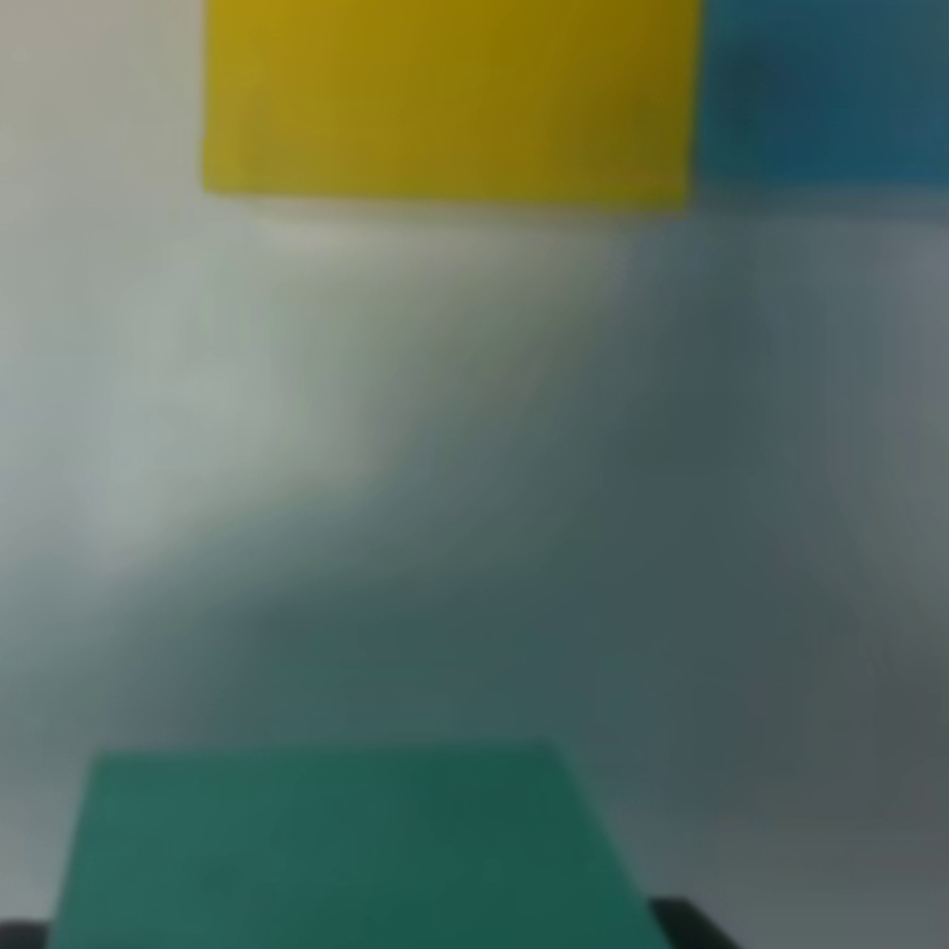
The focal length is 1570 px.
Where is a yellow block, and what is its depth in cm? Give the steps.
Location: (496, 88)
Edges: (207, 90), (694, 90)
Apparent size = 694 - 207 = 487 px
Actual size ≈ 4.1 cm
Depth = focal length × actual size / apparent size = 1570 × 4.1 / 487 = 13.2 cm
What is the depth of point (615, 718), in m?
0.17
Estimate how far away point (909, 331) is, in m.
0.17
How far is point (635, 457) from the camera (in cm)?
16.9
